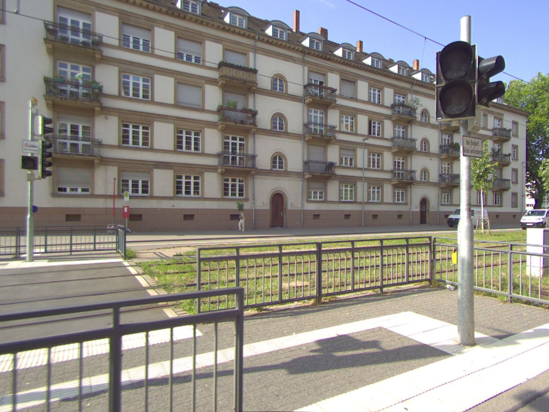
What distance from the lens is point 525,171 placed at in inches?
2127

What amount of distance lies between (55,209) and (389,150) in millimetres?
29590

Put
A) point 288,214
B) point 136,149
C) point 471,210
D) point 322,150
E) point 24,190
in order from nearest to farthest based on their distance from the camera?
point 24,190 < point 136,149 < point 288,214 < point 322,150 < point 471,210

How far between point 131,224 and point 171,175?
165 inches

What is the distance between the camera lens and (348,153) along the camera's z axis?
32482 millimetres

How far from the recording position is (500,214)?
45.5 metres

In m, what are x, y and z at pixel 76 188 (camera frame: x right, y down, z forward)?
(-12.51, -1.05, 21.42)

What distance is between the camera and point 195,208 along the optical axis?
24930mm

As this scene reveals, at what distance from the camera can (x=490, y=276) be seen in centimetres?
708

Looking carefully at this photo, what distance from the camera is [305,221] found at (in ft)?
97.4

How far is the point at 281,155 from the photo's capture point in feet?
94.3

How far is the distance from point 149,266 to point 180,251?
306 centimetres

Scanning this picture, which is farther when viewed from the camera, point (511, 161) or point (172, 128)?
point (511, 161)

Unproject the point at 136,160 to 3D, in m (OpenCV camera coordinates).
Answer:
(-9.36, -2.92, 22.90)

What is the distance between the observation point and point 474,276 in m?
6.57

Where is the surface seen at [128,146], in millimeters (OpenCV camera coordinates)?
(-9747, -3838, 22673)

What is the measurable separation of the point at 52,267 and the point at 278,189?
69.7 feet

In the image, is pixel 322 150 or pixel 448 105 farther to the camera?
pixel 322 150

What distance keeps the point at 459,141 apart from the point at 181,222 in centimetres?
2261

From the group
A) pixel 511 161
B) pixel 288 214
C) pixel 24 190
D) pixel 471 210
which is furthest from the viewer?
pixel 511 161

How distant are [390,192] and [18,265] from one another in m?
32.5

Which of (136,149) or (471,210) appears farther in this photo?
(471,210)

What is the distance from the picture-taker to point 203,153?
25240 mm
